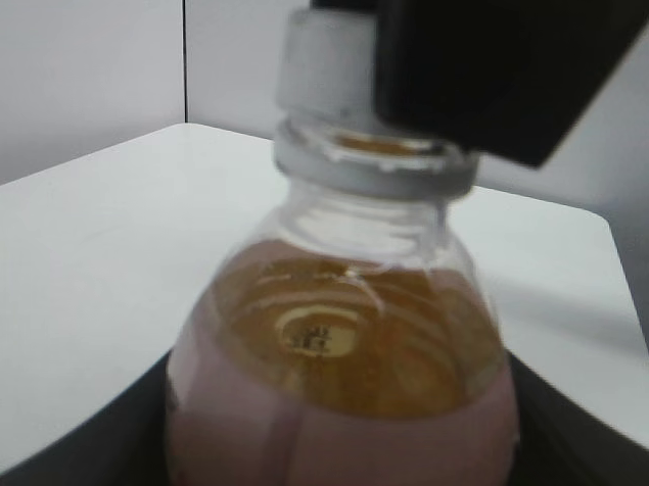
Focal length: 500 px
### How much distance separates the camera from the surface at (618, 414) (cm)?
29.6

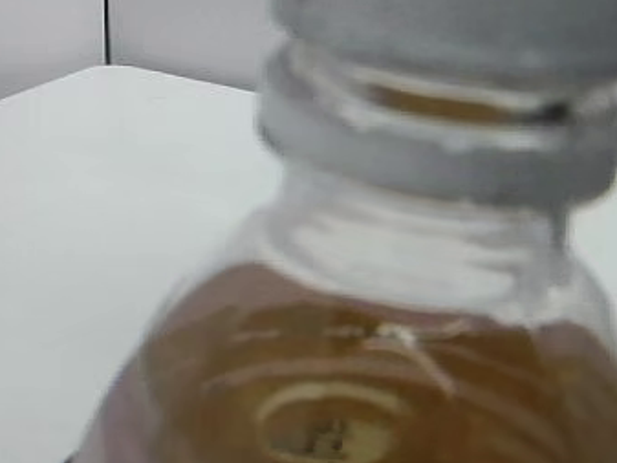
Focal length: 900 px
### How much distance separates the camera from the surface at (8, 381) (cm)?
34.8

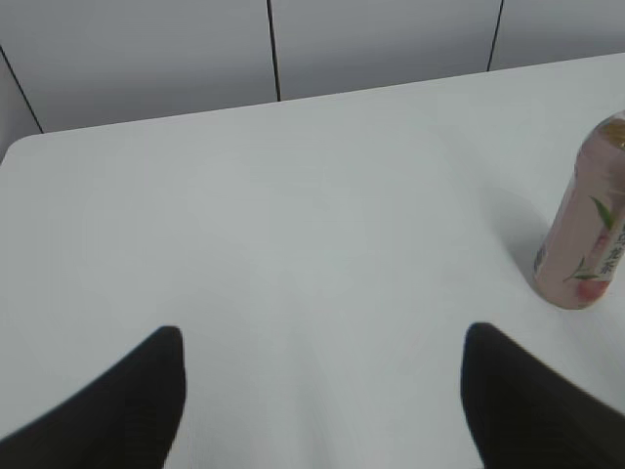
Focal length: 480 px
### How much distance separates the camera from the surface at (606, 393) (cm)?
37.3

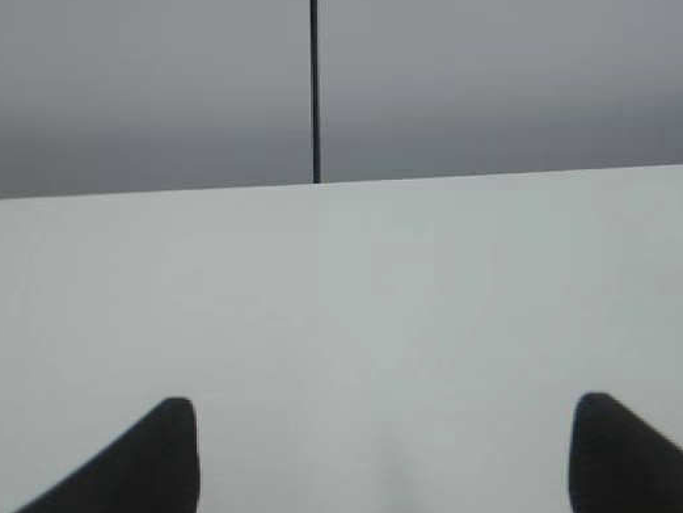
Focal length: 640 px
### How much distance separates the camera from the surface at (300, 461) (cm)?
26.4

